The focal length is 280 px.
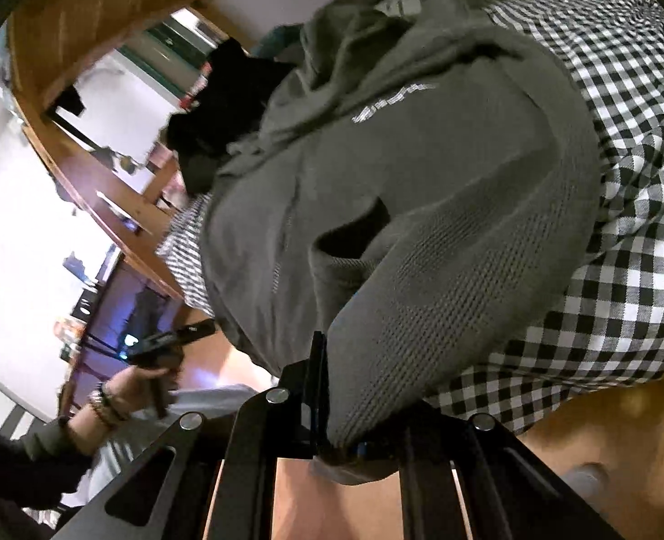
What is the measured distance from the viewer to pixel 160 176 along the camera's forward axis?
0.905m

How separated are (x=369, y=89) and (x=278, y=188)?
154 mm

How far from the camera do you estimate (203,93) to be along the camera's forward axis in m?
0.666

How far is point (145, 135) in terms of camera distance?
170.7 cm

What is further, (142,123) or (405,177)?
(142,123)

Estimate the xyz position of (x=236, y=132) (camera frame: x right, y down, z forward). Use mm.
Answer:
(-267, -386, 682)

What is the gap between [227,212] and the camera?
414mm

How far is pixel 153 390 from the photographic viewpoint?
1.251 feet

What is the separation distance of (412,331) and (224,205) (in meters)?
0.426

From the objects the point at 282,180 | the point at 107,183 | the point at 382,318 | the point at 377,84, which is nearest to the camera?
the point at 382,318

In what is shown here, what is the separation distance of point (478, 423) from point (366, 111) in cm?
26.5

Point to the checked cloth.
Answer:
[632,264]

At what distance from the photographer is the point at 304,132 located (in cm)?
31.5

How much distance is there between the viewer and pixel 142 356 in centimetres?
38.9

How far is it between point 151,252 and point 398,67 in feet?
3.191

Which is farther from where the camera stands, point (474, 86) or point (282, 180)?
point (282, 180)

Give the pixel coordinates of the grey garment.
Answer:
[406,218]

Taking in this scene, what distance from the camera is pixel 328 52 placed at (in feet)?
1.054

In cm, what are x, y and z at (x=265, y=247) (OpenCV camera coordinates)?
(-7.6, -2.6, 31.4)
